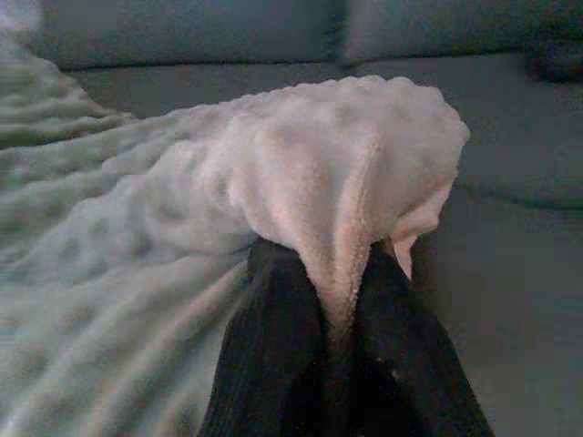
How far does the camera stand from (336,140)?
0.09 metres

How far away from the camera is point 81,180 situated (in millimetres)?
143

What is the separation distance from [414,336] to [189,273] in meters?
0.07

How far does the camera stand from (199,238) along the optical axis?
0.10m

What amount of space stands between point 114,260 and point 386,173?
8.5cm

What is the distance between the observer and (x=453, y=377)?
57 mm

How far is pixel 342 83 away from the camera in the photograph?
0.14 meters

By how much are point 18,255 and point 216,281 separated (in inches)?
2.97

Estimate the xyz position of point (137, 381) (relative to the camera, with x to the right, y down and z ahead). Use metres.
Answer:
(-0.035, 0.038, 0.083)

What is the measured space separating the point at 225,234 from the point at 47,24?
0.59 m

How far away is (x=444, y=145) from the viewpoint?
0.11 meters

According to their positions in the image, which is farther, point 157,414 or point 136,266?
point 136,266

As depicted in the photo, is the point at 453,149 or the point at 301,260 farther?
the point at 453,149

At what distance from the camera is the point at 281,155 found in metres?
0.08

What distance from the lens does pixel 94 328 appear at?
0.09m

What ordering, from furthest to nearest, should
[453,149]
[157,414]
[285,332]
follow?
[453,149]
[157,414]
[285,332]

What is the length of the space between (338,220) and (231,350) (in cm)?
3.1

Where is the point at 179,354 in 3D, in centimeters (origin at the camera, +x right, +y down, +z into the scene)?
(-2.7, 3.3, 8.8)

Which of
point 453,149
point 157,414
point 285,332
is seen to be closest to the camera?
point 285,332

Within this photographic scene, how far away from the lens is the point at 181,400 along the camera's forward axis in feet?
0.27

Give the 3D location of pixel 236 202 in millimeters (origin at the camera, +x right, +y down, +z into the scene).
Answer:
(-13, -3, 88)

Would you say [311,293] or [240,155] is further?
[240,155]

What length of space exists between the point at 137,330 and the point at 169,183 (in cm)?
4.3
